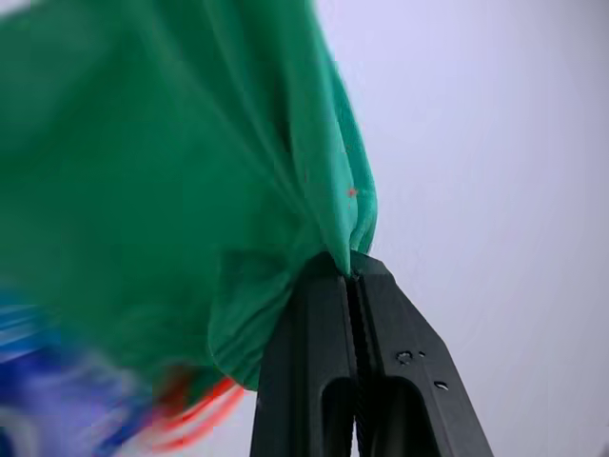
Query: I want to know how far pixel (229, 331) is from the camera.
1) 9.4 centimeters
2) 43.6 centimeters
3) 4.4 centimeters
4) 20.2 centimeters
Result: 1) 9.4 centimeters
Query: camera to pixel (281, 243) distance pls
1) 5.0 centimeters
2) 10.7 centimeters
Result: 2) 10.7 centimeters
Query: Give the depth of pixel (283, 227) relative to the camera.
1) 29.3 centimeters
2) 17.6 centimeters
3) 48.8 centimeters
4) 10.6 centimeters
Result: 4) 10.6 centimeters
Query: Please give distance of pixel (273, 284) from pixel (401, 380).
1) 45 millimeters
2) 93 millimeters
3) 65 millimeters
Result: 1) 45 millimeters
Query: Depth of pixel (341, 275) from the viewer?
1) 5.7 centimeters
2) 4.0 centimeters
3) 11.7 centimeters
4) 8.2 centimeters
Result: 4) 8.2 centimeters
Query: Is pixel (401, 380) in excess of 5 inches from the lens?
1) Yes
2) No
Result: 2) No
